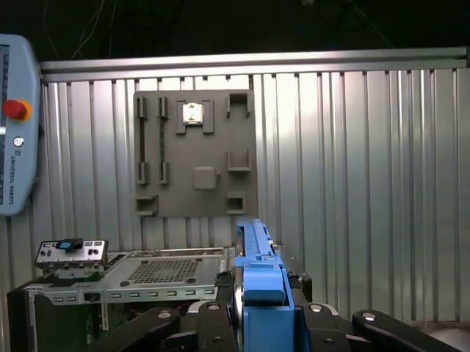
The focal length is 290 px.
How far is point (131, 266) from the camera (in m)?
0.41
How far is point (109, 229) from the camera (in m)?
0.51
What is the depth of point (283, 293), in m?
0.11
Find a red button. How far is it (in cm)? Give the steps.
Location: (13, 108)
Opposite edges: (12, 118), (17, 100)
Apparent size = √((17 − 12)² + (118 − 100)²) = 19 px
Real size ≈ 2.9 cm
Depth = focal length × real size / apparent size = 290 × 2.9 / 19 = 44.3 cm
